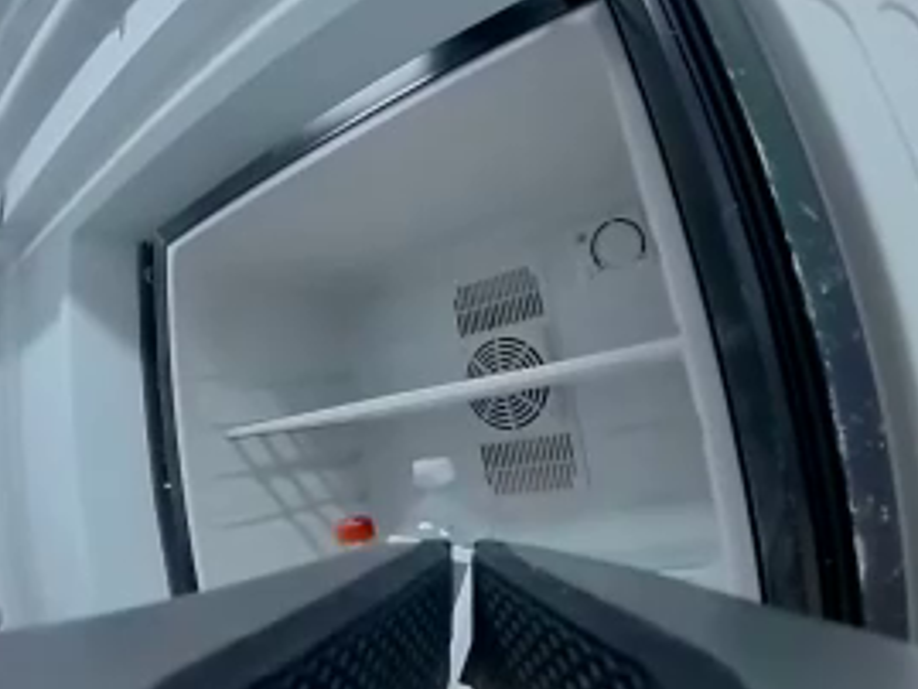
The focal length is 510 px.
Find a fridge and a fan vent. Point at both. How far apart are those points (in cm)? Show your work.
Fridge: at (759, 267), depth: about 13.9 cm
Fan vent: at (510, 298), depth: about 45.1 cm
Offset across the image: about 5.1 cm
Depth offset = 45.1 - 13.9 = 31.2 cm
Distance = sqrt(offset across the image^2 + depth offset^2) = sqrt(5.1^2 + 31.2^2) = 31.6 cm
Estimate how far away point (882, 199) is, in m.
0.133
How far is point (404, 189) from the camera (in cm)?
34.9
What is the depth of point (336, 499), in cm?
45.3
